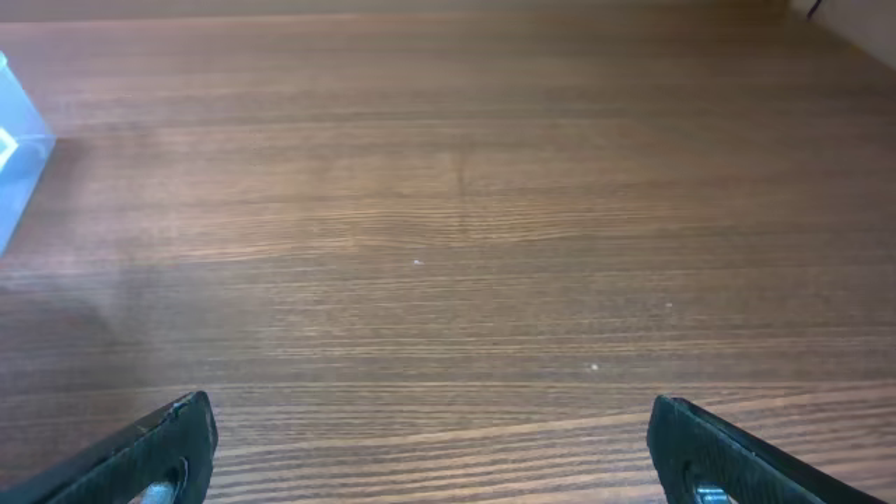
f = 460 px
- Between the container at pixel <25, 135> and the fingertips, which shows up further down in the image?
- In the image, the fingertips appear further down.
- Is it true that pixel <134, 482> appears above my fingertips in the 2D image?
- No.
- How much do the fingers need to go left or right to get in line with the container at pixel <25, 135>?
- 31.6 cm to the left or so.
